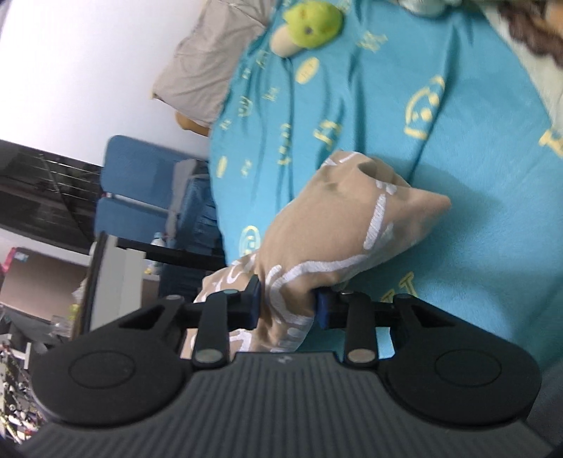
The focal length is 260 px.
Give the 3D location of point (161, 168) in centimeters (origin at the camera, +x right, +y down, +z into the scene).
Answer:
(-70.9, -29.1, 134.6)

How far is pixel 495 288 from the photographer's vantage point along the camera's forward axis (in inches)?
5.51

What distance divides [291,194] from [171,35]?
113.9 centimetres

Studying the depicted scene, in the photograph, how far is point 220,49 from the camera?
878 millimetres

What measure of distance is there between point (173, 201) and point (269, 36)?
3.111ft

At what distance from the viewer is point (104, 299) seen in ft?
2.065

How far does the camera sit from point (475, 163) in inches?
6.90

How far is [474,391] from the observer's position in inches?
1.41

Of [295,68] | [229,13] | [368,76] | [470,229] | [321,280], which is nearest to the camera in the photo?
[321,280]

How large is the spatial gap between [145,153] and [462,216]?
1.482 meters

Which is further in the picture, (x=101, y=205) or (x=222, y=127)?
(x=101, y=205)

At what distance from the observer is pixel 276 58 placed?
60.8cm

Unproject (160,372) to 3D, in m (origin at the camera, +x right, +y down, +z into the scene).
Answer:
(-0.028, 0.034, 0.046)

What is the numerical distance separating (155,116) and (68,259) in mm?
1457

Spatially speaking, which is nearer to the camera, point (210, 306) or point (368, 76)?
point (210, 306)

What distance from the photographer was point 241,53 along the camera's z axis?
89.5cm

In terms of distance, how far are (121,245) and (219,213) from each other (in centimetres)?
44.0

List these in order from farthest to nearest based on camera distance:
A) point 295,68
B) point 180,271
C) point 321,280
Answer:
1. point 180,271
2. point 295,68
3. point 321,280

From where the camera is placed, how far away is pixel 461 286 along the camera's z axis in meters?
0.165

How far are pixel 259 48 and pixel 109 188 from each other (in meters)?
1.155

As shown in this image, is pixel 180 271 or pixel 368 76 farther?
pixel 180 271

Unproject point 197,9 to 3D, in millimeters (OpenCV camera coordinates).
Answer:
(-420, -990, 884)

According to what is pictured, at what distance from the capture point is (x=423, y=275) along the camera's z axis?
0.196 m
